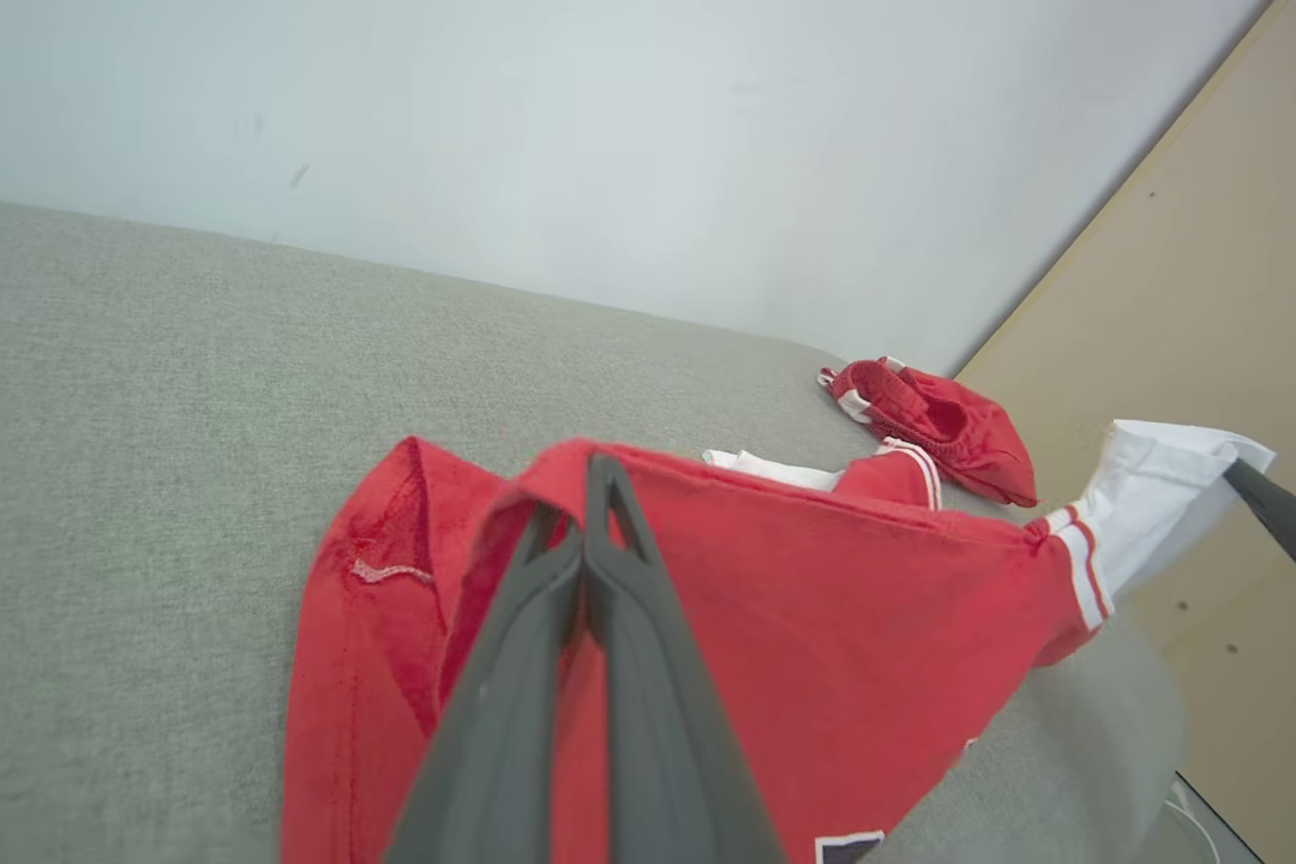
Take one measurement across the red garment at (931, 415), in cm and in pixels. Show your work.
True size ~ 17.8 cm
Edge pixels: (849, 365), (1033, 477)
Size in the image = sqrt((1033 - 849)**2 + (477 - 365)**2) = 215 px
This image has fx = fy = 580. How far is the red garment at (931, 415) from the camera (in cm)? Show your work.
Depth = focal length * true size / size in the image = 580 * 17.8 / 215 = 48.0 cm
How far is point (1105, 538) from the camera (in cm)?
25.2
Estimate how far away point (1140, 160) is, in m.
0.861
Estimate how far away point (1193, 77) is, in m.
0.783
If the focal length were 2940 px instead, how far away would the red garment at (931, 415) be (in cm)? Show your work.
Depth = focal length * true size / size in the image = 2940 * 17.8 / 215 = 243.4 cm
